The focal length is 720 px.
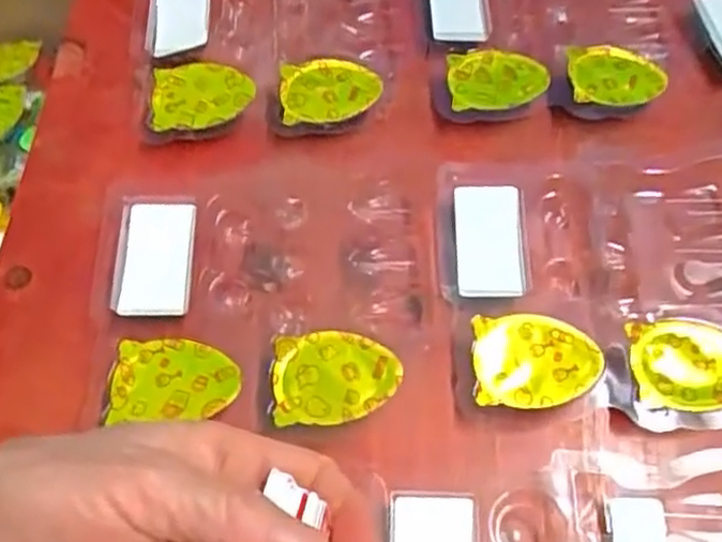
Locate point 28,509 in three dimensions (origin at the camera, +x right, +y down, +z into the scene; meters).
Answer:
(-0.089, 0.064, 0.194)

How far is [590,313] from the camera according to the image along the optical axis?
31.7 centimetres

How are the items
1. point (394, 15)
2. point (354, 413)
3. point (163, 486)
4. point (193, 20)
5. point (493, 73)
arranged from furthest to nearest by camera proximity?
point (193, 20) > point (394, 15) > point (493, 73) > point (354, 413) > point (163, 486)

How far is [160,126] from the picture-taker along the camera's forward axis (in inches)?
14.13

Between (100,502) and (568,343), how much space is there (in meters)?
0.191

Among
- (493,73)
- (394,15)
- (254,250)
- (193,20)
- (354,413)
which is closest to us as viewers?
(354,413)

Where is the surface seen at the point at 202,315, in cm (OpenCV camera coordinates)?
(-7.0, 2.0, 32.1)

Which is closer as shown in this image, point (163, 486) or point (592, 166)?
point (163, 486)

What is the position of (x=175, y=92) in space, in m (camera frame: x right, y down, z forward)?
(-0.094, -0.090, 0.364)

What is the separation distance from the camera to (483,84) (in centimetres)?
37.5

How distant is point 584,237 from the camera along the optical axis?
345mm

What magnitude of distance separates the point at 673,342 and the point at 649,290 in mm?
36

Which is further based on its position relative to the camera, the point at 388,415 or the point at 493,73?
the point at 493,73

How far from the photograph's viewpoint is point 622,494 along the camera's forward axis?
280mm

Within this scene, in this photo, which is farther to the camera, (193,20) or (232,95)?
(193,20)

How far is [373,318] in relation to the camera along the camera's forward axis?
0.323 meters

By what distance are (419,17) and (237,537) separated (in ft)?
1.025

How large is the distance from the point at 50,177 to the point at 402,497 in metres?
0.224

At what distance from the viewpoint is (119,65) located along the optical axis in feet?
1.293

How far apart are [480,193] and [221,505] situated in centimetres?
19.5

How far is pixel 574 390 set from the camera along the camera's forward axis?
0.293 metres

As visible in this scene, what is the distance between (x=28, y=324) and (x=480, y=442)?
204 millimetres

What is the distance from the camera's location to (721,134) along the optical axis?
36.8 cm
